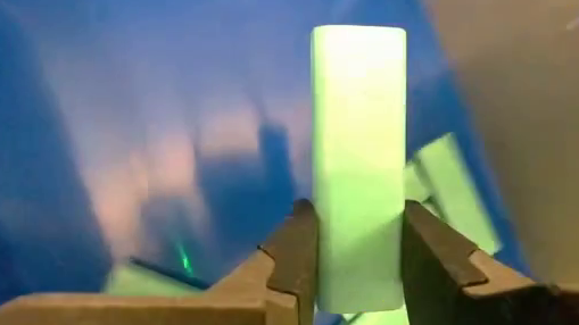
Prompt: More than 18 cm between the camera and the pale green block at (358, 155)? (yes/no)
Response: No

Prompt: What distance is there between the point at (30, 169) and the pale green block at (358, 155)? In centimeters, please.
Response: 17

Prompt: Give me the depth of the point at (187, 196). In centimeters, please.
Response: 20

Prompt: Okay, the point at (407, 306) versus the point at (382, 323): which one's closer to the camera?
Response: point at (407, 306)

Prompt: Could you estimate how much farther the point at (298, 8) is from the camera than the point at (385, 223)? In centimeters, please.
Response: 12

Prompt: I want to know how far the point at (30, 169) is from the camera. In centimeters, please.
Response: 18

